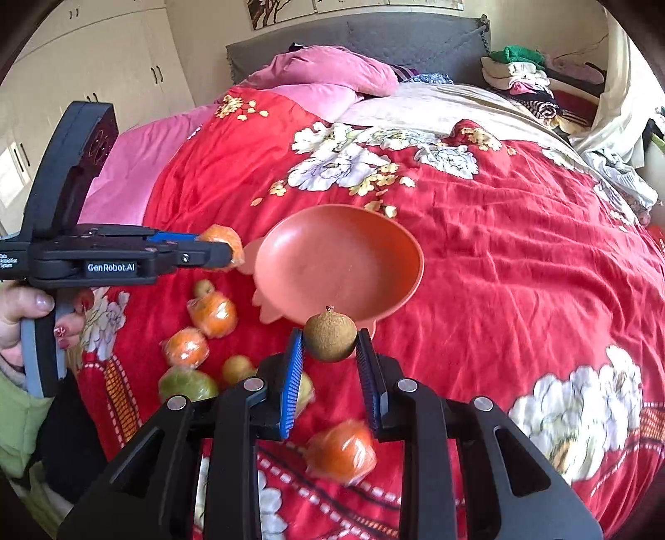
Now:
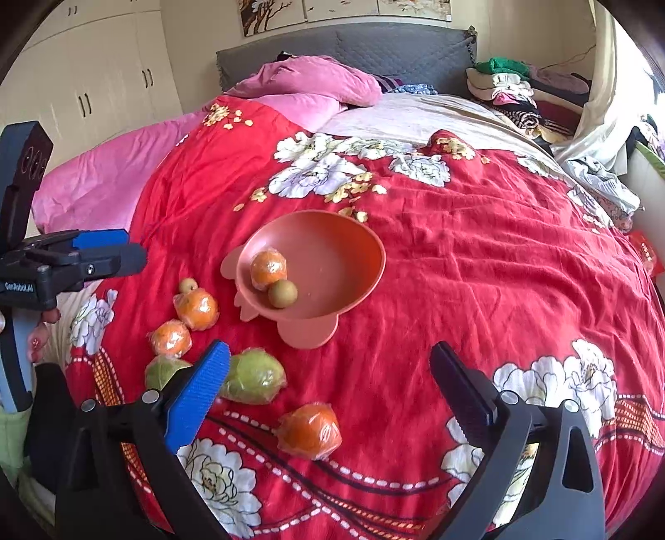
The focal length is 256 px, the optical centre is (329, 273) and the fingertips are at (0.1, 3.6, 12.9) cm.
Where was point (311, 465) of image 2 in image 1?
[343, 488]
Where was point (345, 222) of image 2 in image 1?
[373, 217]
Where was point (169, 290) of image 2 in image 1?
[183, 294]
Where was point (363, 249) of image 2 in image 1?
[396, 247]
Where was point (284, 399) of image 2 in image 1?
[311, 416]
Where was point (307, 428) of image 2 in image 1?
[341, 454]
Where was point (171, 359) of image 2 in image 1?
[187, 370]
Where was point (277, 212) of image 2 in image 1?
[298, 206]
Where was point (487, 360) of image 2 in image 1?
[529, 371]
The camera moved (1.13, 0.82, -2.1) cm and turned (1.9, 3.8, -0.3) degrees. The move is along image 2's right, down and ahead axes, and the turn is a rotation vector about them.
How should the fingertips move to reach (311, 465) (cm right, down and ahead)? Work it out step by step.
In image 1: (343, 488)
Lens distortion: too large to triangulate
Depth: about 13.4 cm
Right of the camera: about -1.1 cm
Down from the camera: about 12.7 cm
From the fingertips = (right, down, depth) - fingertips = (-1.1, 12.7, 13.4) - (0.1, 3.6, 12.9) = (-1.2, 9.1, 0.5) cm
Would the fingertips close on that exact spot? no
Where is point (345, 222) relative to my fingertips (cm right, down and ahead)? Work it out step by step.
In image 1: (373, 217)
Lens distortion: too large to triangulate
Depth: about 26.8 cm
Right of the camera = (x - centre x) * depth / focal length = (345 - 329) * 26.8 / 256 = 1.7 cm
Down from the camera = (y - centre y) * depth / focal length = (222 - 273) * 26.8 / 256 = -5.3 cm
From the fingertips = (right, down, depth) - fingertips = (1.7, -5.3, 26.8) - (0.1, 3.6, 12.9) = (1.6, -8.9, 13.9) cm
Would the fingertips close on that exact spot? no
